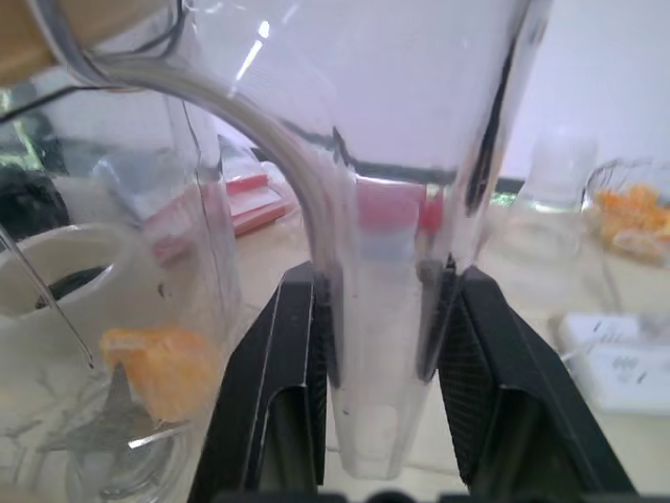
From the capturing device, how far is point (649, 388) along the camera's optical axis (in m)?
0.30

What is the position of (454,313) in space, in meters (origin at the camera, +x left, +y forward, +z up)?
(-0.022, 0.071, -0.011)

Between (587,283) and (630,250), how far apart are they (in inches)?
3.53

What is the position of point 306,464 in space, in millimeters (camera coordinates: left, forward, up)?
(3, 63, -33)

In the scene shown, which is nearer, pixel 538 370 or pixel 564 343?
pixel 538 370

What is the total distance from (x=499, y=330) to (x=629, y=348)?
35.3 cm

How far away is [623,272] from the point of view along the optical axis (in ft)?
1.40

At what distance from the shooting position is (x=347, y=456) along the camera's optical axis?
10.7 cm

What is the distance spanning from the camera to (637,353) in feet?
1.08

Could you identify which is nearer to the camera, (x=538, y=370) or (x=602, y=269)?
(x=538, y=370)

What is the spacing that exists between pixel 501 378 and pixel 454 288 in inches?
0.62

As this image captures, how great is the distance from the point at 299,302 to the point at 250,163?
52.7 cm

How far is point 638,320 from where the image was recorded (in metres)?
0.36

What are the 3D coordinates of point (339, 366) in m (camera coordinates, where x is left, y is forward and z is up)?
(-0.002, 0.082, -0.023)

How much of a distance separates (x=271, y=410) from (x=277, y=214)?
1.556 feet

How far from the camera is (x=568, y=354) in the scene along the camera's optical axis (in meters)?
0.36

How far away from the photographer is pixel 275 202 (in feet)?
1.71

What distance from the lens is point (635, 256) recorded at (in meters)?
0.45

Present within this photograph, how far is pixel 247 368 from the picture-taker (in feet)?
0.20

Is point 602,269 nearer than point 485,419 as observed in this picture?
No
